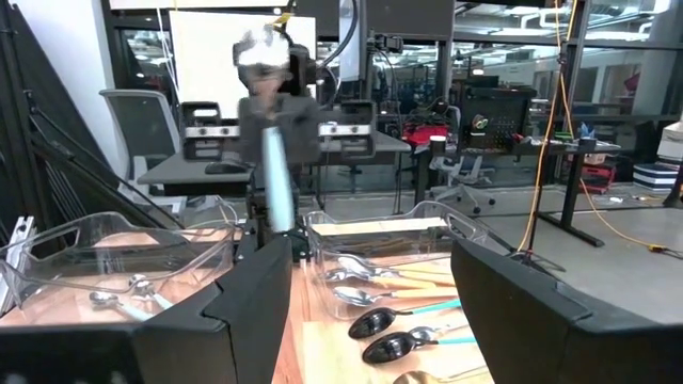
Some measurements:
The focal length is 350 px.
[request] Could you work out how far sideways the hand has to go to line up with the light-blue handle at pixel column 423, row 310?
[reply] Close to 95 mm to the right.
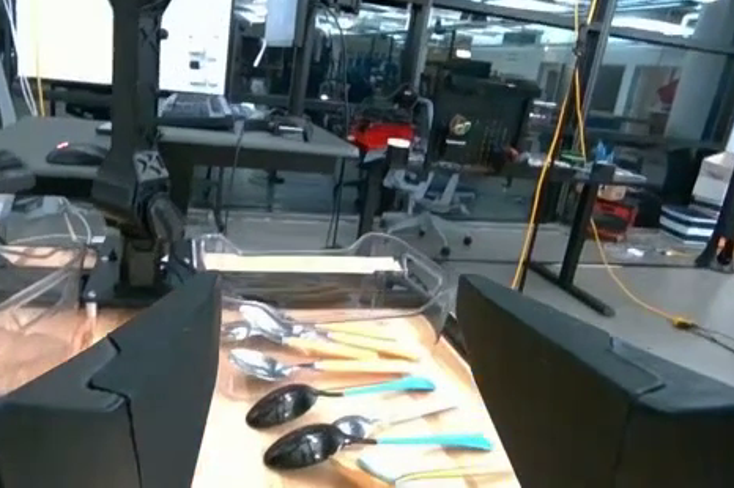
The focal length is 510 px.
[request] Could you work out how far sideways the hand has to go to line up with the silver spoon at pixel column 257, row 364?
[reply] Close to 56 mm to the left.
